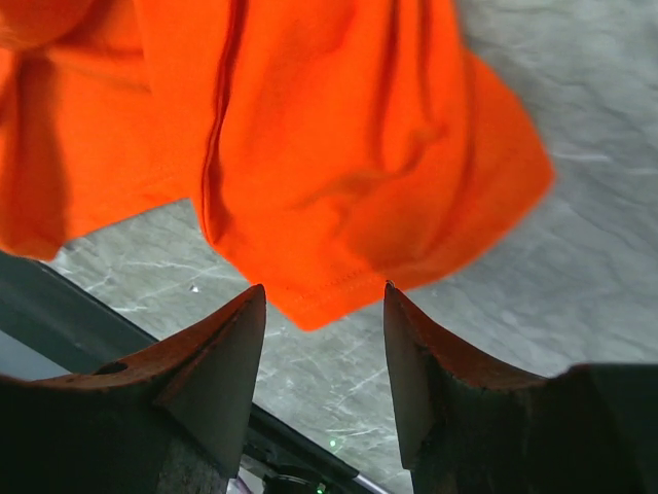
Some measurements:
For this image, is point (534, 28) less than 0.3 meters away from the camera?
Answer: yes
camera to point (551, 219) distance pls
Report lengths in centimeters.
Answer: Approximately 15.3 centimeters.
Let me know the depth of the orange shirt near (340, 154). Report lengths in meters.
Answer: I'd estimate 0.145 meters.
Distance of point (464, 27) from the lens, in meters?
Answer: 0.124 meters, roughly.
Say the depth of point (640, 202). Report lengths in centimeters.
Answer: Close to 14.0 centimeters.
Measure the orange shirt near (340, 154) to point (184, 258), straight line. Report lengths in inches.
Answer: Close to 4.8 inches.
